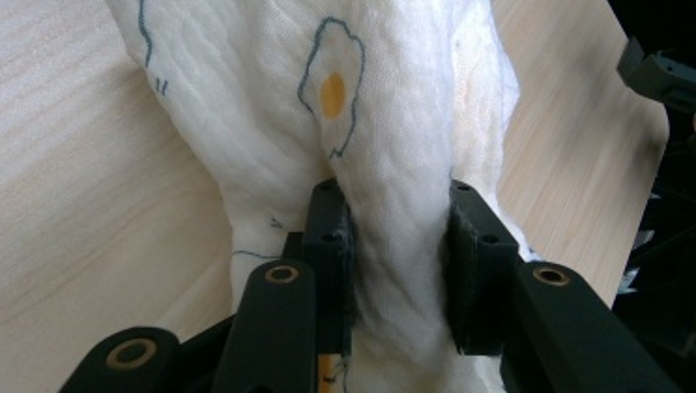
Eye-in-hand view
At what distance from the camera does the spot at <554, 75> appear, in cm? 27.2 centimeters
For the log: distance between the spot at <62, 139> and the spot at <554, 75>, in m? 0.280 meters
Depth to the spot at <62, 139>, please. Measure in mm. 128 millimeters
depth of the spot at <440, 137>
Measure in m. 0.083 meters
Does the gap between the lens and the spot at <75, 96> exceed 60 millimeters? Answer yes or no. yes
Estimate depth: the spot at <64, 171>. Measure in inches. 5.0 inches
